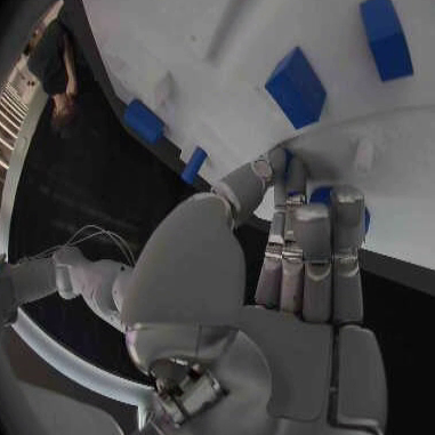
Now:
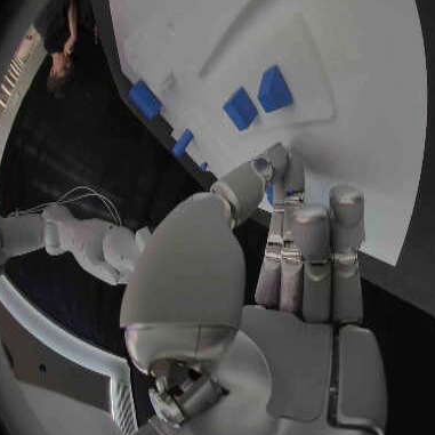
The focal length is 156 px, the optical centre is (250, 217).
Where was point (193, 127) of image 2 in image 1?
[206, 142]
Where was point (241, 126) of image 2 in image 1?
[299, 119]
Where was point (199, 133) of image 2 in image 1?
[214, 148]
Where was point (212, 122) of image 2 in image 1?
[232, 130]
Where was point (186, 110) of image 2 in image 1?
[194, 121]
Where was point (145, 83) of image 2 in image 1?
[141, 100]
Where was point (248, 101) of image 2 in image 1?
[306, 74]
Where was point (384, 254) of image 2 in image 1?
out of view
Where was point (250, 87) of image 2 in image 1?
[310, 48]
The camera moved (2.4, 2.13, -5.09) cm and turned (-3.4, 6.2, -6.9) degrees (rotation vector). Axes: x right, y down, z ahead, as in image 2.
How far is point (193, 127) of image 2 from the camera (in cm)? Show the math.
Match in image 1: (206, 142)
Lens distortion: too large to triangulate
Estimated depth ≈ 20.0 cm
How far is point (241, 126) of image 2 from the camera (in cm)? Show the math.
Match in image 1: (299, 119)
Lens distortion: too large to triangulate
Estimated depth ≈ 10.7 cm
